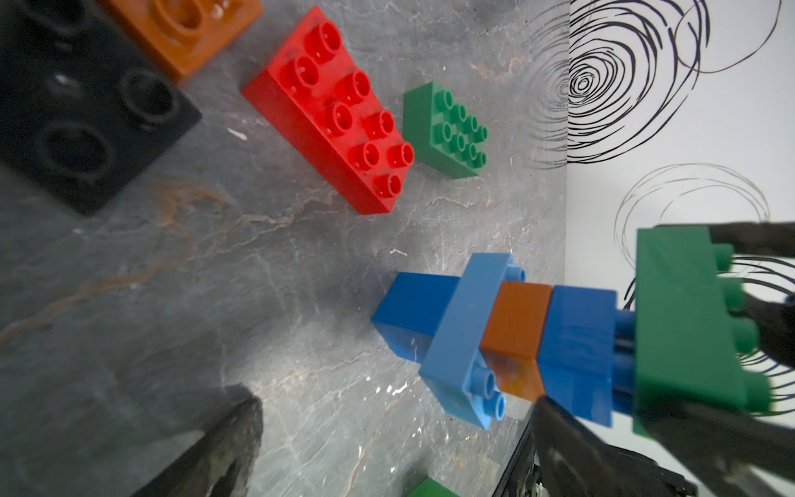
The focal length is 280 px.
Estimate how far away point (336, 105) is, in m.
0.091
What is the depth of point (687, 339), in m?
0.075
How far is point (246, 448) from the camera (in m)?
0.084
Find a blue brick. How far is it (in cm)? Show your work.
Location: (407, 318)
Endpoints: (392, 350), (426, 274)
Size in pixels = √((426 − 392)² + (350 − 274)²) = 83 px
Physical size ≈ 4.1 cm
Depth = focal length × physical size / size in pixels = 280 × 4.1 / 83 = 13.8 cm
